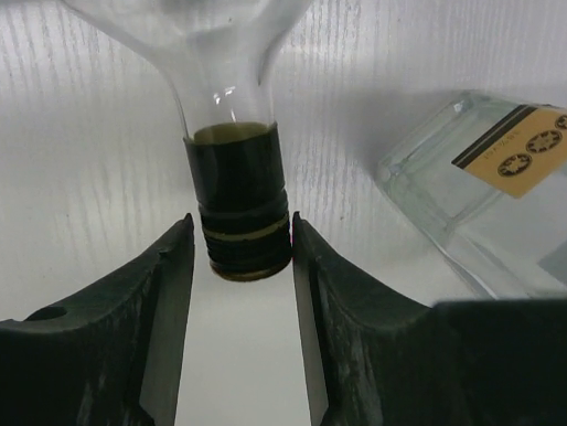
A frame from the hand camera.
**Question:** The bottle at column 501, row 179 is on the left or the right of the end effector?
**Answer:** right

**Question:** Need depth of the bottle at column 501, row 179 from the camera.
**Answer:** approximately 12.5cm

